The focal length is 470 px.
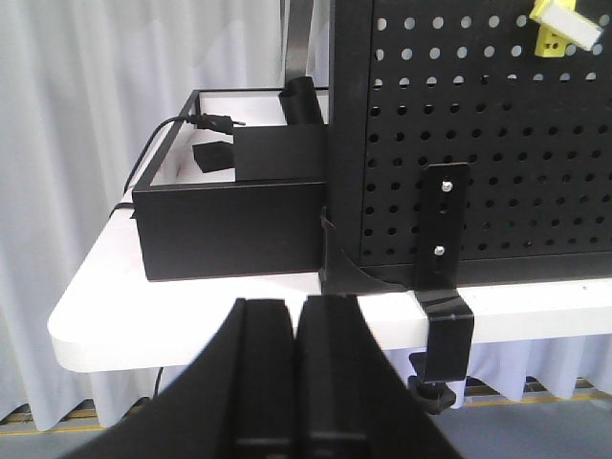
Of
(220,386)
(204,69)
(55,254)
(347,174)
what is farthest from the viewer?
(55,254)

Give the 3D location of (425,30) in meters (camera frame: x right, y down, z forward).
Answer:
(0.072, -0.098, 0.259)

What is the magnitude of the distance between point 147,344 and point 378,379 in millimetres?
250

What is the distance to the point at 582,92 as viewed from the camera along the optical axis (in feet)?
0.92

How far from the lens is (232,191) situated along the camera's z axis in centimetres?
32.3

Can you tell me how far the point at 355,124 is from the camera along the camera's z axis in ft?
0.91

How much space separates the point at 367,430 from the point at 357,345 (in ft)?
0.08

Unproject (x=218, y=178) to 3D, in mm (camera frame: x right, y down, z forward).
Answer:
(-78, -32, 486)

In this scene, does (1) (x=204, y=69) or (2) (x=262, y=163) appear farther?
(1) (x=204, y=69)

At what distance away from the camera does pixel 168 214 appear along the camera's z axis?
32.6cm

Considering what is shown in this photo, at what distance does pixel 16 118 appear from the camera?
38.29 inches

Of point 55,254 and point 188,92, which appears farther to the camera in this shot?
point 55,254

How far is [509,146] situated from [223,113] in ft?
1.54

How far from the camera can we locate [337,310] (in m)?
0.10

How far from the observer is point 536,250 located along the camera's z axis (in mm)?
325

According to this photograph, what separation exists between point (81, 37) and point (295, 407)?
101.8cm

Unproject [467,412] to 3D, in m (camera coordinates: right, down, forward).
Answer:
(0.475, 0.559, 1.303)

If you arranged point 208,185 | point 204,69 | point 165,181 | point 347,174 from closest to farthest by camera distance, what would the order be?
point 347,174 < point 208,185 < point 165,181 < point 204,69

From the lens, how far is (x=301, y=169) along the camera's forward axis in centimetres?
33.2

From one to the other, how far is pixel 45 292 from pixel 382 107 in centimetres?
112.7

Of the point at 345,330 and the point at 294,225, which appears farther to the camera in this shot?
the point at 294,225

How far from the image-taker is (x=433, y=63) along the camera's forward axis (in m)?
0.27

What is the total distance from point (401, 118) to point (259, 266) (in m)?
0.15
